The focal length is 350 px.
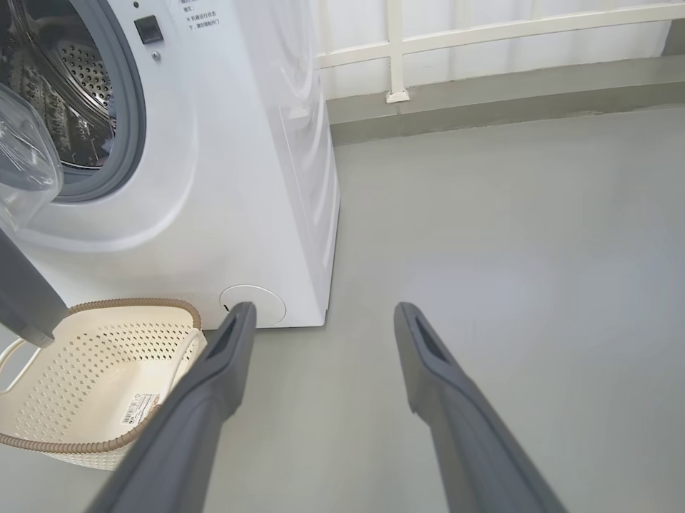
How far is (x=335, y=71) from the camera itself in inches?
41.32

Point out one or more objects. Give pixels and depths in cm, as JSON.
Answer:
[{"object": "basket", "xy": [92, 370], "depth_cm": 53.6}, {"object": "white railing", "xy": [496, 35], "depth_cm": 95.1}]

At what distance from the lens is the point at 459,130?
106.7cm

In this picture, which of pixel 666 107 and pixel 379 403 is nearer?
pixel 379 403

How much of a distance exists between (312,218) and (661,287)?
0.529m

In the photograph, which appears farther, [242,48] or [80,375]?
[80,375]

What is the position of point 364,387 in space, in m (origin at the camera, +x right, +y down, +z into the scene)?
(0.030, 0.180, 0.481)

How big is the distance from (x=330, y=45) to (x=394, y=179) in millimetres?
441

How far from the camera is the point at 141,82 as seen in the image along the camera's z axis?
0.329 meters

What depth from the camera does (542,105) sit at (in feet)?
3.311

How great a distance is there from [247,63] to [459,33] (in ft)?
2.867

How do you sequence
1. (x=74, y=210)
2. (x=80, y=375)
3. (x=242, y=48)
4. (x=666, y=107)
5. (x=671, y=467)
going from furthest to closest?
(x=666, y=107) → (x=80, y=375) → (x=74, y=210) → (x=671, y=467) → (x=242, y=48)

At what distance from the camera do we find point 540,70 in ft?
3.564

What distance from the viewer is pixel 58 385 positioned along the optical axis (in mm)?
487

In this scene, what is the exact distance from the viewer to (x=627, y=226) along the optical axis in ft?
2.146

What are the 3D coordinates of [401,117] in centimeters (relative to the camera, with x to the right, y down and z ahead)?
(17.1, -41.0, 104.1)

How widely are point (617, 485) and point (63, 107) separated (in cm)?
95.6

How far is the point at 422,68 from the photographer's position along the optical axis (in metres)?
1.082
